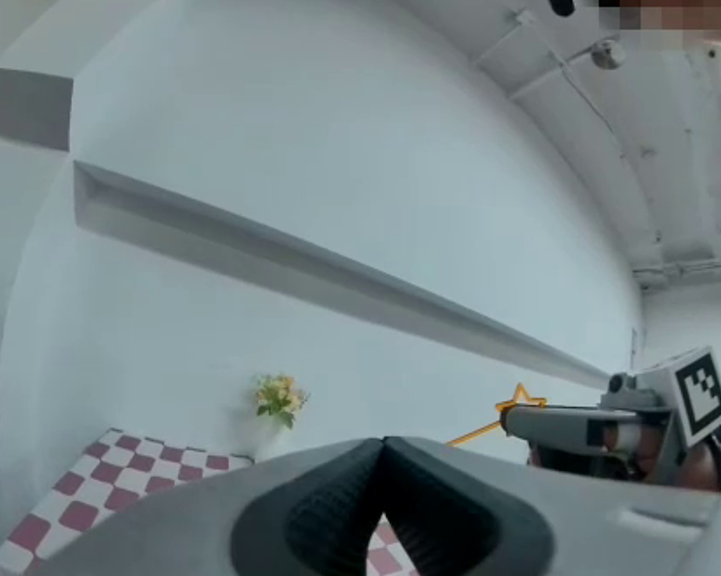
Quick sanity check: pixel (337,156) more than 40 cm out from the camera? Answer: yep
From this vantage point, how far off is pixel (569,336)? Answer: The depth is 148.0 cm.
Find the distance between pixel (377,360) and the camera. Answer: I'd estimate 101.5 cm.
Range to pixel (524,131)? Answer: Pixel (524,131) sits about 153.4 cm away.
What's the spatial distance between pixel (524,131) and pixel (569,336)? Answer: Roughly 147.9 cm.
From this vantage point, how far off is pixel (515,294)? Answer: It's roughly 120.9 cm from the lens.
